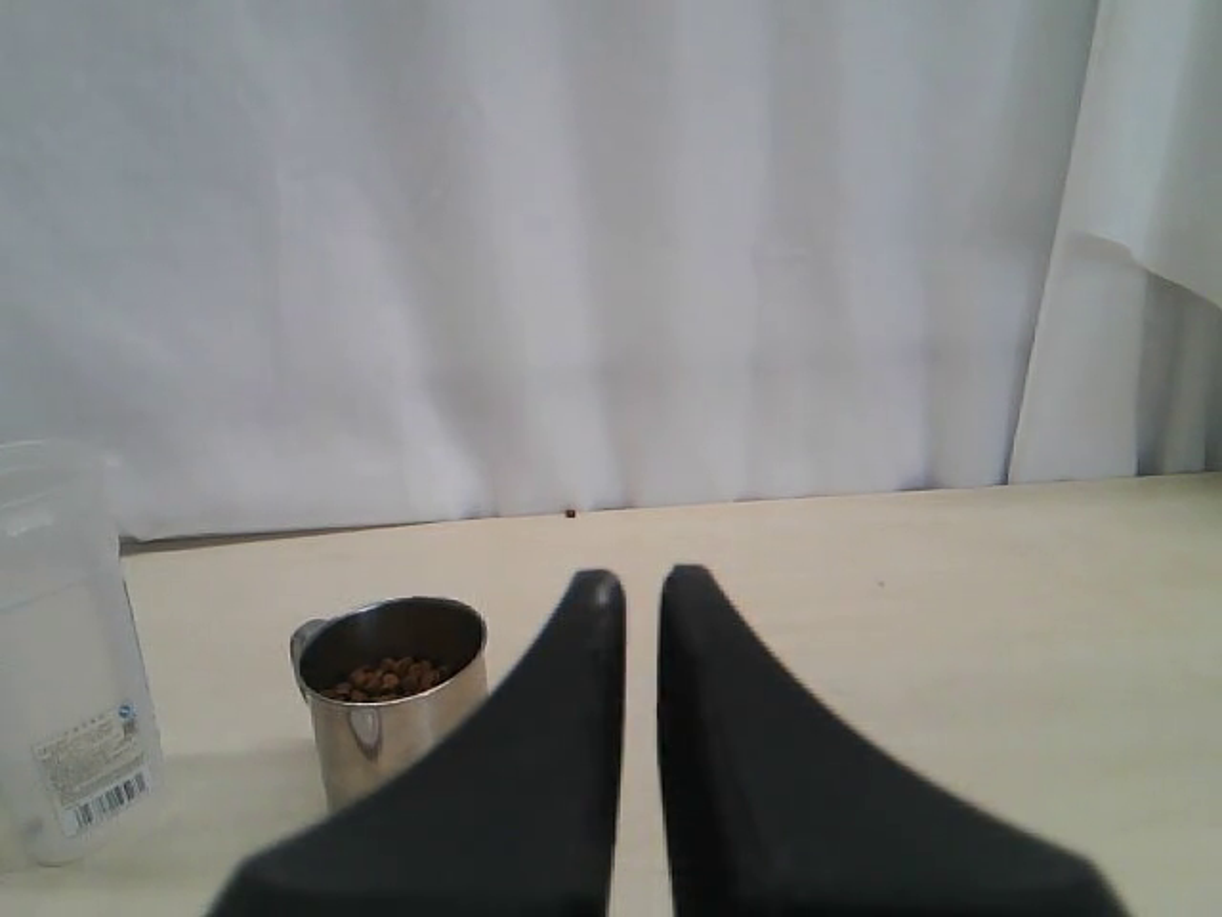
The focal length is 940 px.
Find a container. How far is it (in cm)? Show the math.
Position in the image: (79, 725)
Edges: (81, 447), (81, 854)
Span in the image = 854 - 447 = 407 px
Real span ≈ 17.8 cm
Distance from the camera = focal length · real span / span in the image = 940 · 17.8 / 407 = 41.1 cm
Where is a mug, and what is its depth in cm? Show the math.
Position in the image: (367, 744)
Edges: (312, 718), (483, 673)
Span in the image = √((483 - 312)² + (718 - 673)²) = 177 px
Real span ≈ 7.3 cm
Distance from the camera = focal length · real span / span in the image = 940 · 7.3 / 177 = 38.8 cm
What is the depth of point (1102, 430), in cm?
74.9
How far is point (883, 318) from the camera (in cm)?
70.1
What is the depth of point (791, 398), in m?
0.716
